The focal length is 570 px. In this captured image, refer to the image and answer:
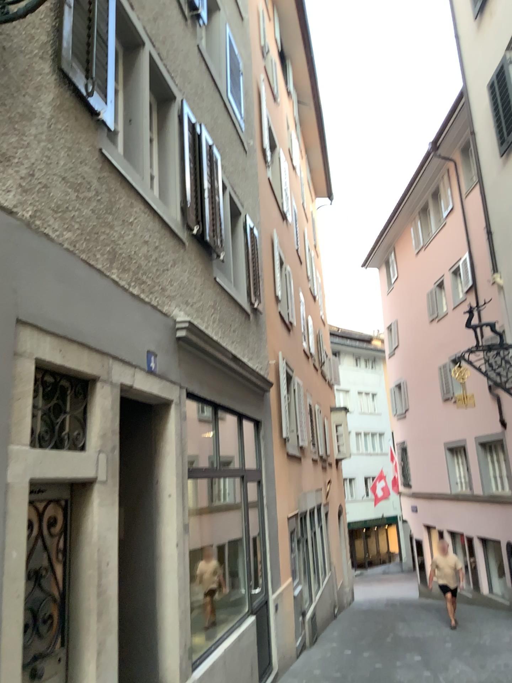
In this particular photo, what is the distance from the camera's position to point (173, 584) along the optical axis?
433cm

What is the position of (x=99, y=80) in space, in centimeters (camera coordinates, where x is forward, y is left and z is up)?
(360, 100, 164)

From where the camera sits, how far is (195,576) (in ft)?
14.9

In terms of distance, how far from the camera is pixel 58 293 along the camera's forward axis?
308 cm

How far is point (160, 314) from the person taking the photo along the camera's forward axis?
4367 mm

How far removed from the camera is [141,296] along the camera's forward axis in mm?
4098

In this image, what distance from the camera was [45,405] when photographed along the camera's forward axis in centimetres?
304

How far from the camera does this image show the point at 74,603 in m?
3.07

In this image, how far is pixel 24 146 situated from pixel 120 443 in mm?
2365

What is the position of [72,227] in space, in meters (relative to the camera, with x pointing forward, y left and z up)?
(3.27, 1.06, 0.65)

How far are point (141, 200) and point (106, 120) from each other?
730mm

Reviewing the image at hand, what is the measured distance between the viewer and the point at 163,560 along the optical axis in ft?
14.2

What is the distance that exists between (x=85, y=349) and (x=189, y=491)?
1815 millimetres

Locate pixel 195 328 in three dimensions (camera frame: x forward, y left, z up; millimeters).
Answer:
(4922, 539, 99)

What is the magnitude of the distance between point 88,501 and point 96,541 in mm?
227

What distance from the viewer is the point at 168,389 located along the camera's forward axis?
4348 millimetres

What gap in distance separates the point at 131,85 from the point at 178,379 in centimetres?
239
